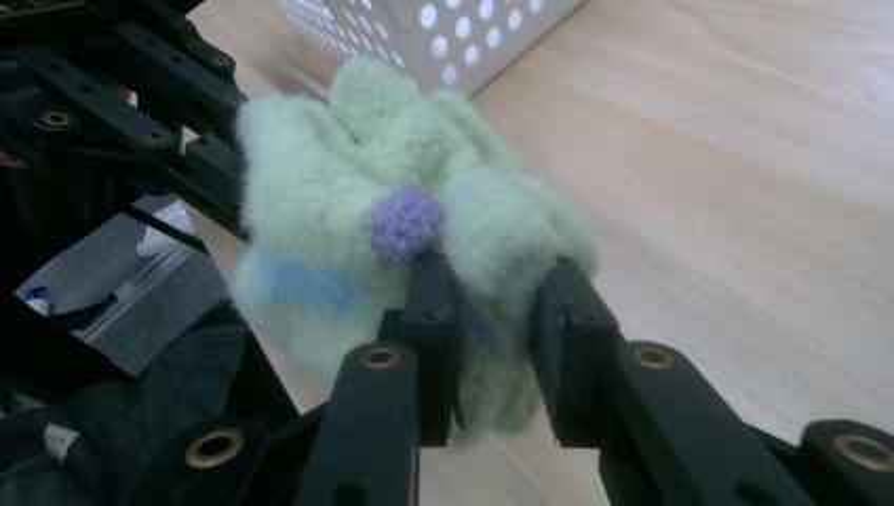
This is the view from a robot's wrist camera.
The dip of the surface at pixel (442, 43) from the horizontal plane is 84 deg.
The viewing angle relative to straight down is 38 deg.
